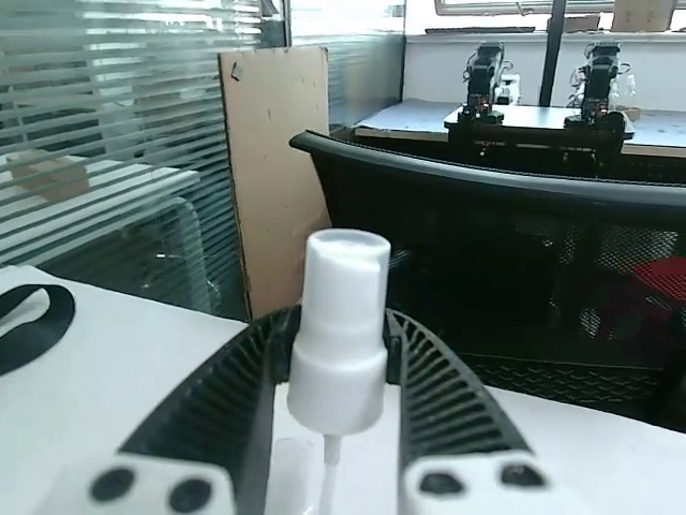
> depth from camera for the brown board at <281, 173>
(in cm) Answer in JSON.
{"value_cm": 98.7}
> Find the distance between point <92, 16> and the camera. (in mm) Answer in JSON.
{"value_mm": 782}
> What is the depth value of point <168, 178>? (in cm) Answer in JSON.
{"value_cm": 101.4}
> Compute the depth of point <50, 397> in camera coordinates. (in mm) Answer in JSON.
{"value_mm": 467}
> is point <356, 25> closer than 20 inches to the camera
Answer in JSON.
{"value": false}
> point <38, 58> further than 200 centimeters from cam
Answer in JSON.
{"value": false}
